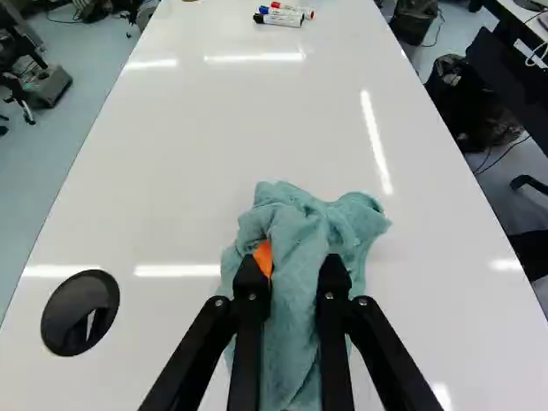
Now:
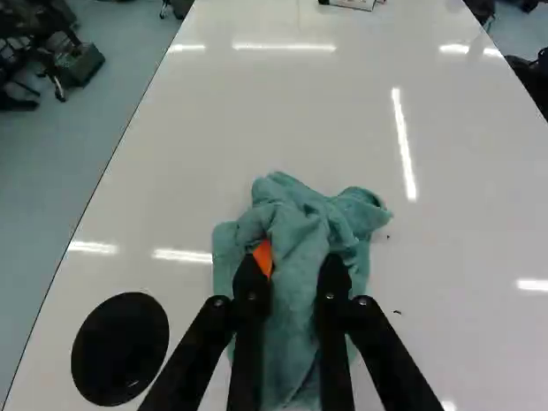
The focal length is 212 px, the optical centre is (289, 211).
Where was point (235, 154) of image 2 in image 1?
[180, 154]
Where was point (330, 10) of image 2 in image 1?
[266, 28]
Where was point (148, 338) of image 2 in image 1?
[106, 301]
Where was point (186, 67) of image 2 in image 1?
[138, 85]
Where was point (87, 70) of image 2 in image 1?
[56, 91]
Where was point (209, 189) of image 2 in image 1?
[158, 184]
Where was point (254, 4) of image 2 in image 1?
[200, 27]
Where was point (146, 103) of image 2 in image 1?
[103, 118]
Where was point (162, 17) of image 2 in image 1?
[128, 36]
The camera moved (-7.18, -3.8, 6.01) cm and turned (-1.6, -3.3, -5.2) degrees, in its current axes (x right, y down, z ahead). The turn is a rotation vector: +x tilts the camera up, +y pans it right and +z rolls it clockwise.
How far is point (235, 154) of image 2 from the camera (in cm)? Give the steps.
In image 1: (180, 154)
Lens distortion: small
Without the rotation = (180, 154) rotated by (1.6, 3.3, 5.2) degrees = (200, 140)
Disparity in x = 200 - 235 = -35 px
Pixels from centre = 200 - 289 = -89 px
Depth = (focal length × move right - pixels from centre × move ahead) / disparity = (212 × (-7.18) - (-89) × 6.01) / (-35) = (-1522.16 - (-534.89)) / (-35) = -987.27 / (-35) = 28.2 cm
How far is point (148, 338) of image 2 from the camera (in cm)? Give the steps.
In image 1: (106, 301)
Lens distortion: small
Without the rotation = (106, 301) rotated by (1.6, 3.3, 5.2) degrees = (121, 275)
Disparity in y = 275 - 338 = -63 px
Pixels from centre = 275 - 211 = 64 px
Depth = (focal length × move down - pixels from centre × move ahead) / disparity = (212 × (-3.8) - 64 × 6.01) / (-63) = (-805.6 - 384.64) / (-63) = -1190.24 / (-63) = 18.9 cm
